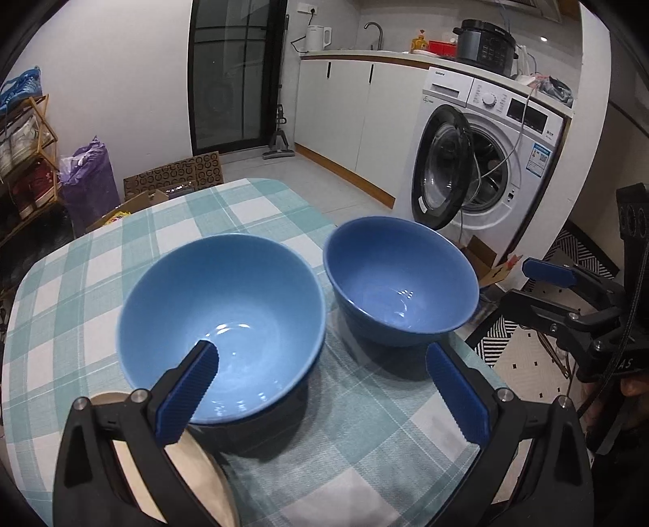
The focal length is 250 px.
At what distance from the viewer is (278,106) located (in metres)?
1.627

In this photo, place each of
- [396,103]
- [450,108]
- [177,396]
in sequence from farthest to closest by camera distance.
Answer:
[396,103] → [450,108] → [177,396]

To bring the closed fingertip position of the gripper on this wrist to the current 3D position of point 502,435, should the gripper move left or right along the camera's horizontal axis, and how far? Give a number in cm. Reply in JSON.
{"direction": "right", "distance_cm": 5.1}

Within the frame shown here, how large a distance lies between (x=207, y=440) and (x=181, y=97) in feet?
3.955

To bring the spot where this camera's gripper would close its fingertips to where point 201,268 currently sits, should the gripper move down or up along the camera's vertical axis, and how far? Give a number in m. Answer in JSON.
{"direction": "up", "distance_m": 0.035}

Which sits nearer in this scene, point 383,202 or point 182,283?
point 182,283

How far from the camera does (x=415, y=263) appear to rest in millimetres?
308

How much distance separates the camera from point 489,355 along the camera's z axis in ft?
2.429

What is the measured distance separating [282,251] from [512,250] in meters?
1.014

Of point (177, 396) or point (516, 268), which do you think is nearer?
point (177, 396)

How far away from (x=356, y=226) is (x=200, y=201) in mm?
347

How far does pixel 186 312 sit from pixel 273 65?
6.436 feet

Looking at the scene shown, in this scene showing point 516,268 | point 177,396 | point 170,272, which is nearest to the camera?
point 177,396

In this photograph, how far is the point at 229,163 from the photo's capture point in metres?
1.726

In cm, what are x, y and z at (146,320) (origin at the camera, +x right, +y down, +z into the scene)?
(-15.6, 4.5, 17.7)

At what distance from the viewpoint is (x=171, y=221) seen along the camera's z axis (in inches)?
15.67

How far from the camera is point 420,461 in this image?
16.9cm

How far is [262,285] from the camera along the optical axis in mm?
238

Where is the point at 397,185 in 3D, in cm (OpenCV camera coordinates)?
(41.7, -46.5, 127.8)

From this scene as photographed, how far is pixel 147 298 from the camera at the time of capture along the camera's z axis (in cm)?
18.4

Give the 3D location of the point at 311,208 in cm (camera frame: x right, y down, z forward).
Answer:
(-2.0, -11.4, 46.0)

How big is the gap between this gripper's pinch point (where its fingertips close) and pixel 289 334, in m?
0.101

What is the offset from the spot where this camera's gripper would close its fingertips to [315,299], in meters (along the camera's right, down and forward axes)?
(-0.005, -0.012, 0.054)

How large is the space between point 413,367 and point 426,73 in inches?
48.32

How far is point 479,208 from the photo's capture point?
33.68 inches

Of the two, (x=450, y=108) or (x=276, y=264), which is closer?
(x=276, y=264)

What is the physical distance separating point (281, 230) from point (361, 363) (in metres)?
0.248
